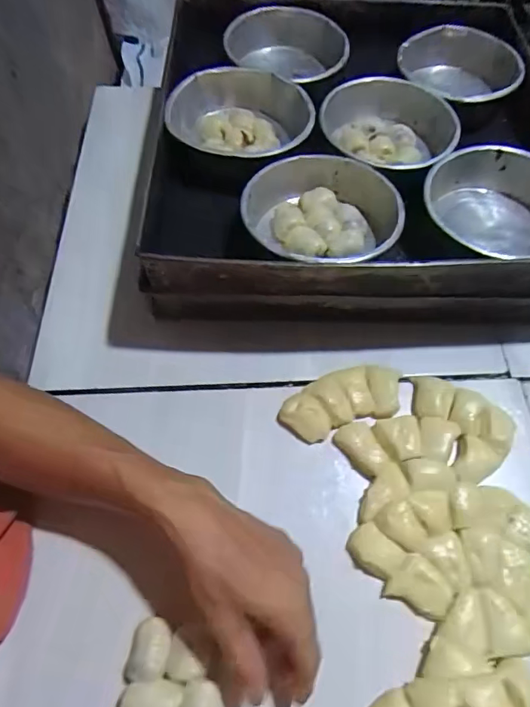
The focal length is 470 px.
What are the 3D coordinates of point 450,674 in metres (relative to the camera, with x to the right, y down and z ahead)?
(0.139, 0.238, 0.345)

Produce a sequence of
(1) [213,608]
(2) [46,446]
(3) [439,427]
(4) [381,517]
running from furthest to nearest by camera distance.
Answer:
(3) [439,427] → (4) [381,517] → (2) [46,446] → (1) [213,608]

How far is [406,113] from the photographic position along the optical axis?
1.809 ft

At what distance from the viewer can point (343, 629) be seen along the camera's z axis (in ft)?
1.591

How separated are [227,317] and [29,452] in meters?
0.228

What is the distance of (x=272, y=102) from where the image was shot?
57.0cm

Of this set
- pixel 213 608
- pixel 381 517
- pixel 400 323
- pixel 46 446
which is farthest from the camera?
pixel 400 323

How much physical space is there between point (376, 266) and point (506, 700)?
1.106 feet

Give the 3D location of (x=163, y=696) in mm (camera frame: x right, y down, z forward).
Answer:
(-72, 246, 346)

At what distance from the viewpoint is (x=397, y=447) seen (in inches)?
17.00

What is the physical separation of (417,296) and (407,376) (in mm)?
85

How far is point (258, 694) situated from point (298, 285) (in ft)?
1.042

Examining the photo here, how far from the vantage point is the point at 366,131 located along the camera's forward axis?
1.821 ft

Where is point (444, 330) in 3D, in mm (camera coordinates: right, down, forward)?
(201, -26, 508)

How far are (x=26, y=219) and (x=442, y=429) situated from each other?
3.510 feet

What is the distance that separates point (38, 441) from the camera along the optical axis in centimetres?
34.9

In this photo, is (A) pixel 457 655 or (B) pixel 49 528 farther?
(B) pixel 49 528

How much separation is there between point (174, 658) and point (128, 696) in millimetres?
38

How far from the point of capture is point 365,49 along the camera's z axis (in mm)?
753

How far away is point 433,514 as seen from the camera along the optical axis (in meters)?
0.398

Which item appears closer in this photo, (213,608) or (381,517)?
(213,608)

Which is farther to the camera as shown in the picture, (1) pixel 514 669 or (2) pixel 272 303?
(2) pixel 272 303

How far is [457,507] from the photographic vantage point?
40.1 cm
